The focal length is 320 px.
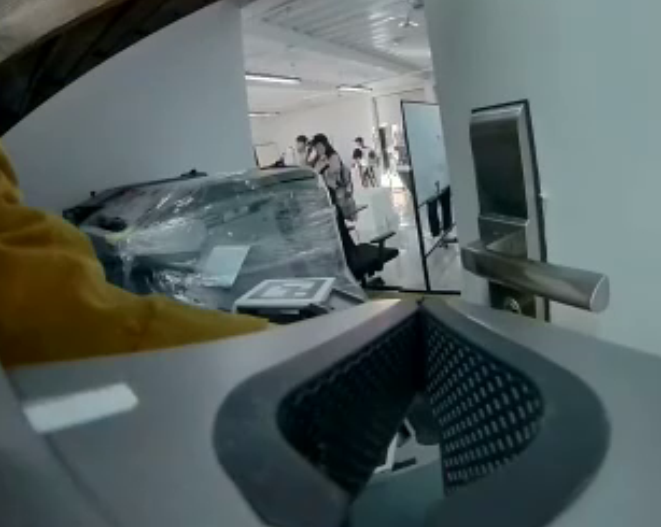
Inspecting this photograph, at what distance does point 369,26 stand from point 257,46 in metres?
1.09

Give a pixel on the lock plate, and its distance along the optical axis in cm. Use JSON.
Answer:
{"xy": [502, 168], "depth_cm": 23.8}

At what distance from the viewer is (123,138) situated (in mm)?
1674

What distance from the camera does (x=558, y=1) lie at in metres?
0.13

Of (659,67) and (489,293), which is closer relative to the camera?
(659,67)

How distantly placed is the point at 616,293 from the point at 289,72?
12.308 ft

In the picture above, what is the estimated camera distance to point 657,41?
0.09 metres

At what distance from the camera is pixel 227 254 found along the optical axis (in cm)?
82.2

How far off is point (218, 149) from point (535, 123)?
2.21 m

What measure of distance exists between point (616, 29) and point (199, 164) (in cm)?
223.8

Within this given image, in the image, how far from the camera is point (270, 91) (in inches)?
133.84

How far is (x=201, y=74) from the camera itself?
187.0 cm

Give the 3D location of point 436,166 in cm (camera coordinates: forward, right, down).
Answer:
(244.7, 83.5, -75.7)

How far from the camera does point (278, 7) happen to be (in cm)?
195.5

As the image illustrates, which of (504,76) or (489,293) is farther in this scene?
(489,293)

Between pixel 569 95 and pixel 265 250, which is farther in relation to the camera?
pixel 265 250

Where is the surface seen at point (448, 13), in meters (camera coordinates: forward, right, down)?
(0.233, 0.104, -0.235)

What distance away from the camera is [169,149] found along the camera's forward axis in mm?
1879
